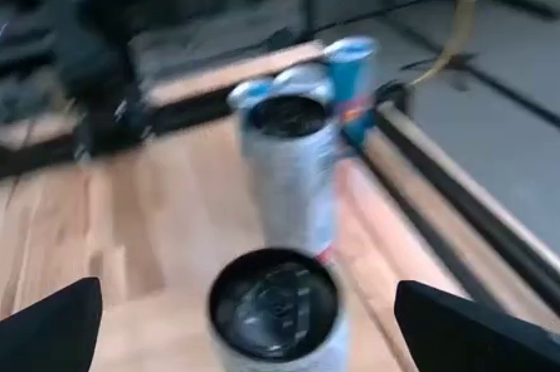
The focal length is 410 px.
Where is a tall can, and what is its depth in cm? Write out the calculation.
Location: (290, 130)
Endpoints: (249, 176), (332, 176)
Size in the image = 332 - 249 = 83 px
Real size ≈ 5.6 cm
Distance = focal length · real size / size in the image = 410 · 5.6 / 83 = 27.7 cm
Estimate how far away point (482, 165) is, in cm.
165.7
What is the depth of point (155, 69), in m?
2.94
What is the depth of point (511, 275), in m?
0.38
